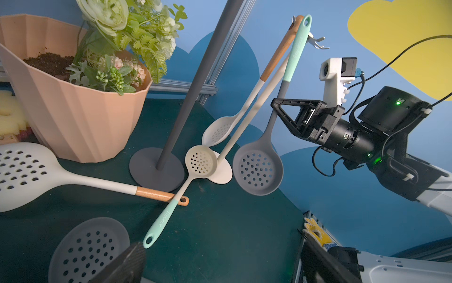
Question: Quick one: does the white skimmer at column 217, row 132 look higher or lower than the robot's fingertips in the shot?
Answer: higher

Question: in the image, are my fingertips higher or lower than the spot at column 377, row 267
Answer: higher

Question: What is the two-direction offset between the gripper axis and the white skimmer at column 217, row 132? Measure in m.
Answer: left by 0.014 and down by 0.058

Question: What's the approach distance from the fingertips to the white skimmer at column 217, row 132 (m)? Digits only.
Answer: 0.344

